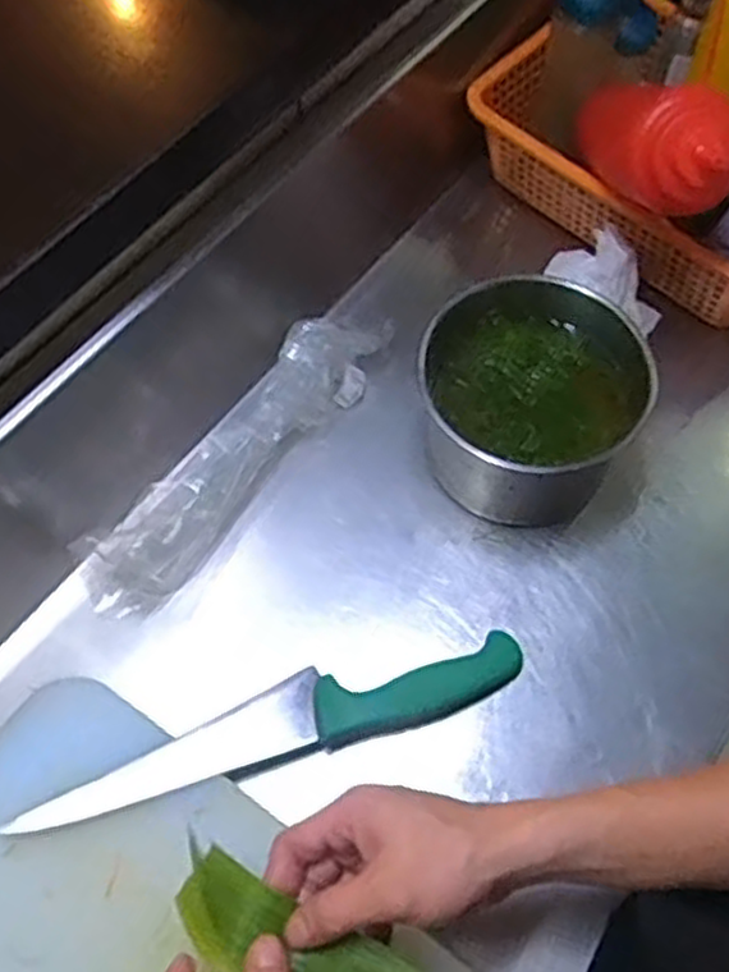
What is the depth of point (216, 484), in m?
0.634
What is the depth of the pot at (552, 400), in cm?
66.4
